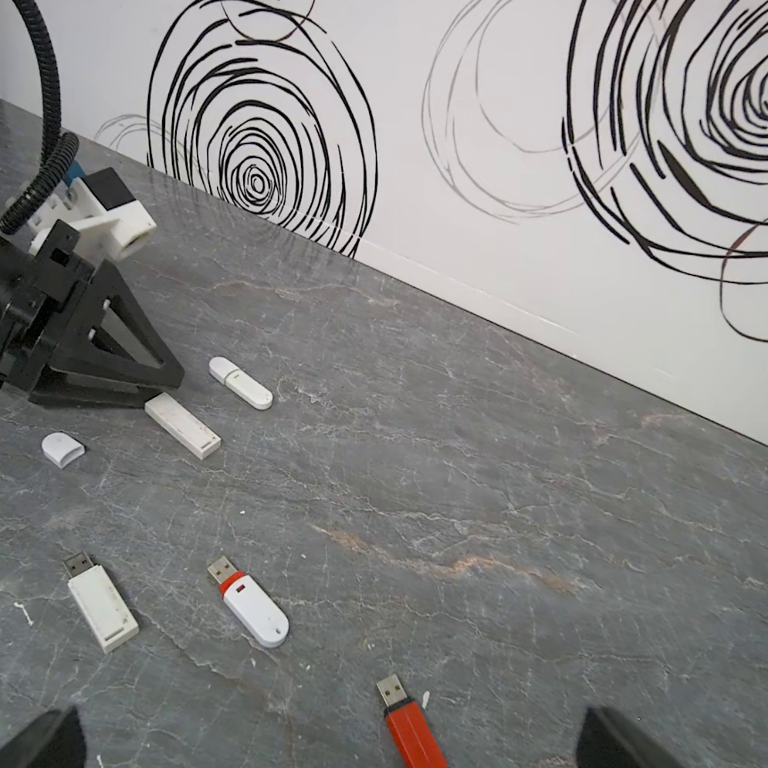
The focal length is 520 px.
Q: Sweeping your eyes left to right across the picture, which one do you see second, the red drive at column 418, row 750 or the rounded white cap at column 63, row 449?
A: the red drive
Q: If the red drive at column 418, row 750 were nudged slightly to the left in the image, would the gap between it and the uncapped flat white drive at column 102, row 607 in the photo shrink?
A: yes
Q: If the camera pans steadily, which direction, left or right, makes the rounded white cap at column 63, row 449 drop out of view soonest?
A: right
Q: Is this statement false or true: the uncapped flat white drive at column 102, row 607 is not to the left of the red-collared white drive at column 256, row 611?
A: false
Q: A scanner reads this picture one horizontal line at a time, beginning with the bottom line. Which of the rounded white cap at column 63, row 449 or the red drive at column 418, row 750 does it reach first?
A: the red drive
Q: Compared with the uncapped flat white drive at column 102, row 607, does the rounded white cap at column 63, row 449 have more room between it and the photo's top edge?
A: no
